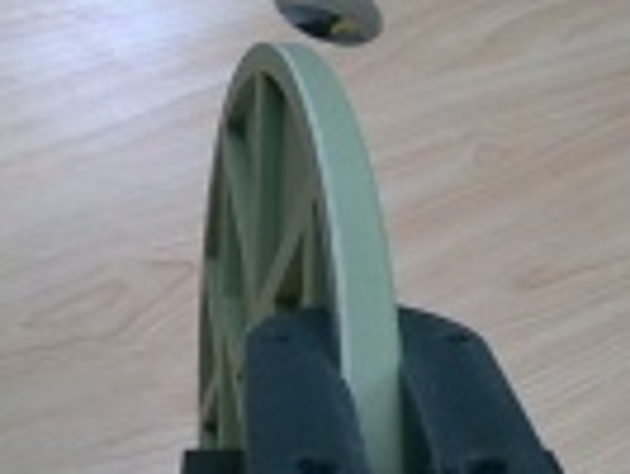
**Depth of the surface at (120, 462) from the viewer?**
280 millimeters

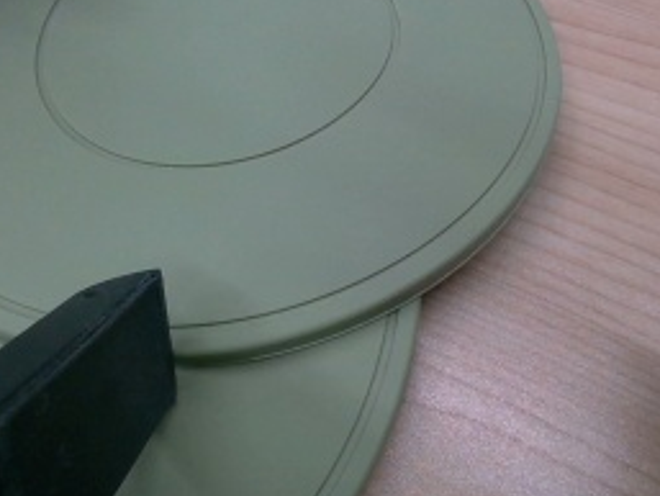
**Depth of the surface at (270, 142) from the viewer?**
105 millimeters

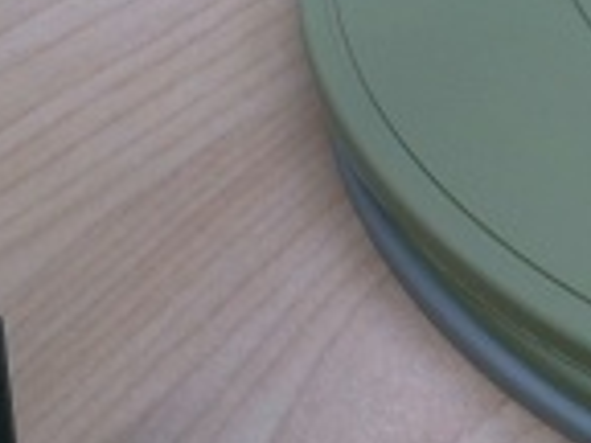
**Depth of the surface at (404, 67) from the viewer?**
116 millimeters

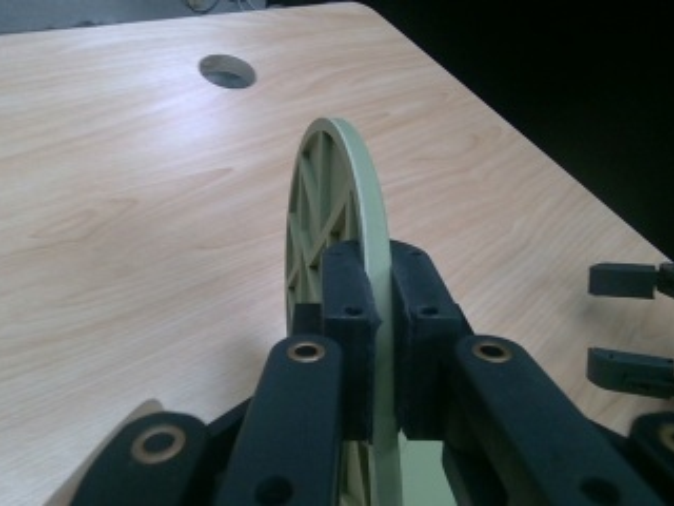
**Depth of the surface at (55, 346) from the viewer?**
219 millimeters

